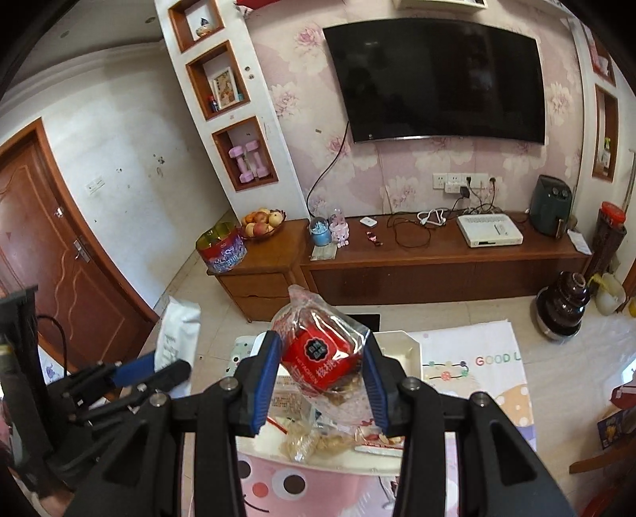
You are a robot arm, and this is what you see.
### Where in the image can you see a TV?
(433, 80)

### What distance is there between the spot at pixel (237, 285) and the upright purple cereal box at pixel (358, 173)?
not visible

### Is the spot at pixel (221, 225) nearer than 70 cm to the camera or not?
no

